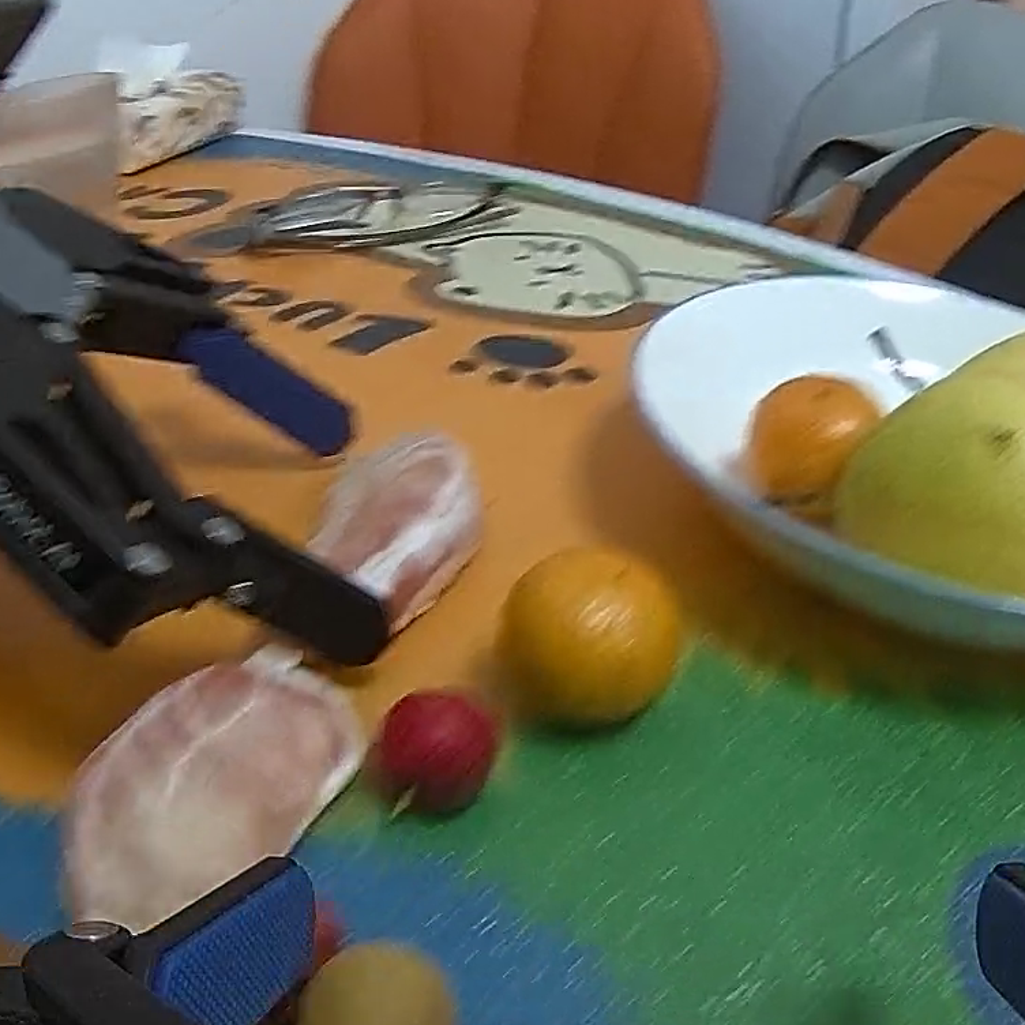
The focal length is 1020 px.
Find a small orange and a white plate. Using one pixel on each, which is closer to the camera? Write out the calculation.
Small orange: at (590, 637), depth ≈ 20.6 cm
White plate: at (720, 348), depth ≈ 32.6 cm
Compare the depths: 20.6 < 32.6
Closer: small orange
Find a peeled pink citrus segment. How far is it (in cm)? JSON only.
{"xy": [226, 759], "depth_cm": 18.1}
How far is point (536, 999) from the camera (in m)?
0.17
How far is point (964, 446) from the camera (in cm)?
22.8
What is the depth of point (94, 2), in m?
0.73
